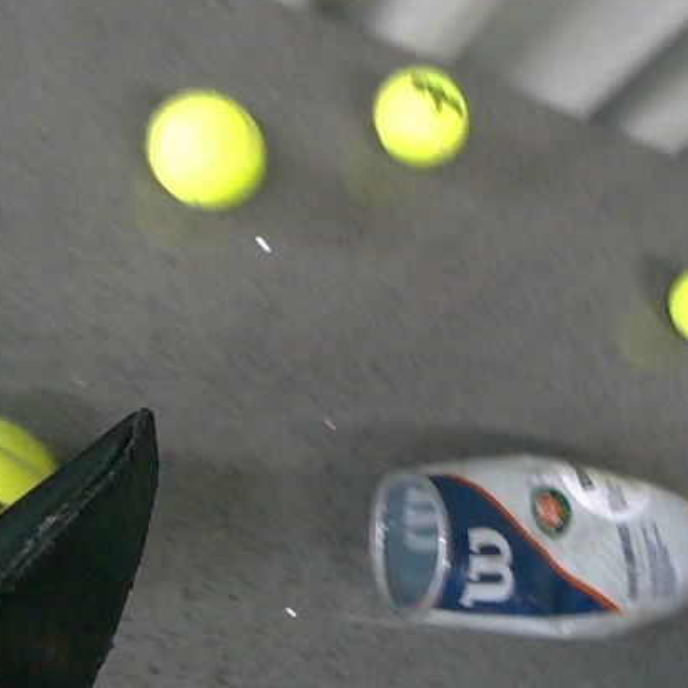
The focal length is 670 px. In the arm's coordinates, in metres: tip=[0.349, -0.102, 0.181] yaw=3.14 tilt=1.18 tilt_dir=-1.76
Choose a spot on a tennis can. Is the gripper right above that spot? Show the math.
Tennis can: at (543, 545)
Going straight down, the gripper lands at: (124, 653)
Gap right in the image: about 0.186 m
Gap up in the image: about 0.051 m
Image right, in the arm's axes = (cos(yaw), sin(yaw)) = (cos(3.14), sin(3.14)) = (-1.000, 0.002)
Image up, in the arm's axes = (-sin(yaw), cos(yaw)) = (-0.002, -1.000)
Move = gap right * image right + gap up * image up = 0.186 * (-1.000, 0.002) + 0.051 * (-0.002, -1.000) = (-0.186, -0.051) m
Target = tip + move = (0.349, -0.102) + (-0.186, -0.051) = (0.163, -0.153) m
Distance to move = sqrt((-0.186)^2 + (-0.051)^2) = 0.193 m
Lined up (within 0.02 m)? 0.193 >= 0.02, so no
